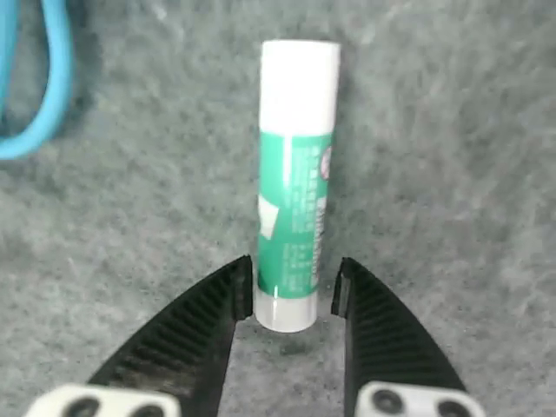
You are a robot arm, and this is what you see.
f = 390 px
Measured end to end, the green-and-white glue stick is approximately 80 millimeters.
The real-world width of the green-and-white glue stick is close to 19 millimeters.
